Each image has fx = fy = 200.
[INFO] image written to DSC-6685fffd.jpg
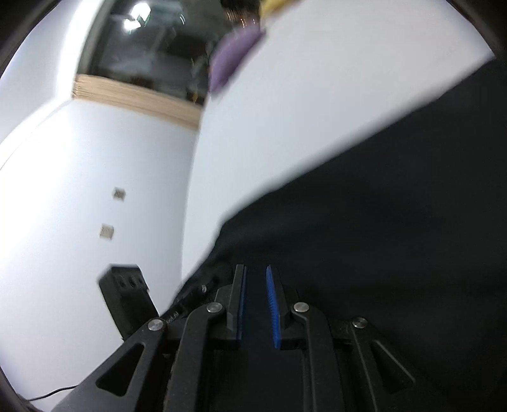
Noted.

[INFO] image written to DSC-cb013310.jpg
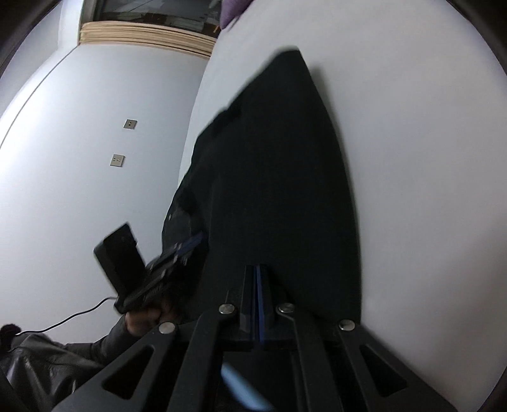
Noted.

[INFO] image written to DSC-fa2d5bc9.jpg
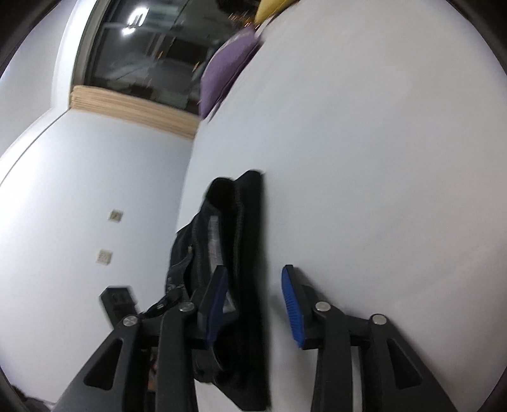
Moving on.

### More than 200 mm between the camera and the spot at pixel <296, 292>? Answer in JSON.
{"estimate": false}

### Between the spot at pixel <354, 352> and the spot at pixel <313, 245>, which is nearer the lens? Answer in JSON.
{"estimate": "spot at pixel <354, 352>"}

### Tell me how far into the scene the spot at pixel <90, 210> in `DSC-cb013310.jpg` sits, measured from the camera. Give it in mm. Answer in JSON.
{"estimate_mm": 926}

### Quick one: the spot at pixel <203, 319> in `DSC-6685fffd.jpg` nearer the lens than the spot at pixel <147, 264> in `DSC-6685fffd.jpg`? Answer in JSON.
{"estimate": true}

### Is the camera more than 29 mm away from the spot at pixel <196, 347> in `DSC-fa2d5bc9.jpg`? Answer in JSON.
{"estimate": true}

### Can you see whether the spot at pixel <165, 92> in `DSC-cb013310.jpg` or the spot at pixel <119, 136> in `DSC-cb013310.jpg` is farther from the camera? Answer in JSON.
{"estimate": "spot at pixel <165, 92> in `DSC-cb013310.jpg`"}

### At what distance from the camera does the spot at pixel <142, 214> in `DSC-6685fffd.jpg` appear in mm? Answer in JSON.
{"estimate_mm": 1260}

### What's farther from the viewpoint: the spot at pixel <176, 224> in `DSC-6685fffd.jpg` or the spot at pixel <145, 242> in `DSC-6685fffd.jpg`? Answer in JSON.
{"estimate": "spot at pixel <176, 224> in `DSC-6685fffd.jpg`"}

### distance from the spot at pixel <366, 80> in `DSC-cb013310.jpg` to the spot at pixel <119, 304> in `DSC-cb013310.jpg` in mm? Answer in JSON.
{"estimate_mm": 375}

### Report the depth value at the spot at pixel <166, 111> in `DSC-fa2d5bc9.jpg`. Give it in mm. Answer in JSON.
{"estimate_mm": 1823}

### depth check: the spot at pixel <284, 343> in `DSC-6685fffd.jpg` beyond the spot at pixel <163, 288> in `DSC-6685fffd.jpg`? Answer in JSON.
{"estimate": false}

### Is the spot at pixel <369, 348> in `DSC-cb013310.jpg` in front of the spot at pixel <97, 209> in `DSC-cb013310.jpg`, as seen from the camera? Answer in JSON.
{"estimate": true}

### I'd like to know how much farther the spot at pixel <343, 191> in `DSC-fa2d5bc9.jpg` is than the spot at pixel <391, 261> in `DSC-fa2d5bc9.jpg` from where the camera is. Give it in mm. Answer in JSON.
{"estimate_mm": 36}

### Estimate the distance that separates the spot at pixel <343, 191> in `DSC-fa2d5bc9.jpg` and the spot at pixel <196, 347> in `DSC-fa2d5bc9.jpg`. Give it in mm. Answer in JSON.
{"estimate_mm": 110}

